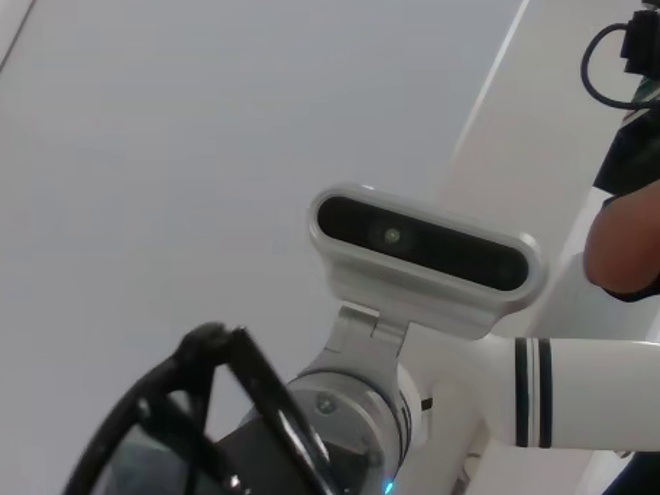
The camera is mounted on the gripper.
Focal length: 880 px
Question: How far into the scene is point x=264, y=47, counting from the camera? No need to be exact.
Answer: 752 mm

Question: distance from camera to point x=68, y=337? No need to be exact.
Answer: 733 mm

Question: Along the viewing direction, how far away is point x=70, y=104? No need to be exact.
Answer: 750 mm

